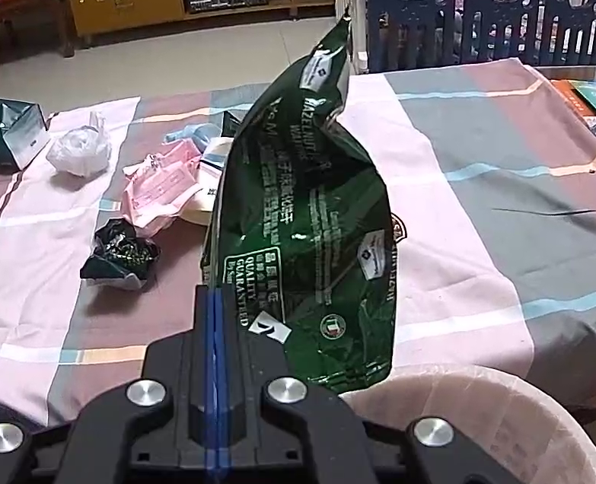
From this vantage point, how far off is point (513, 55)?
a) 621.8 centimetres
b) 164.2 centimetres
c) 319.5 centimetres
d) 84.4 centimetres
b
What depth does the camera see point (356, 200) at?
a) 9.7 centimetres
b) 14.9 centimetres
b
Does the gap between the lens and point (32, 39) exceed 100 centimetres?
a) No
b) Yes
b
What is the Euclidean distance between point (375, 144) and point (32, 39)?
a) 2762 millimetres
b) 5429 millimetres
a
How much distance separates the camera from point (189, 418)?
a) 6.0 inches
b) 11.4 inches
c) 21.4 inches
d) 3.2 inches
d
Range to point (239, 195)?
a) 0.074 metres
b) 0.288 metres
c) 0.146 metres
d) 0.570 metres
c
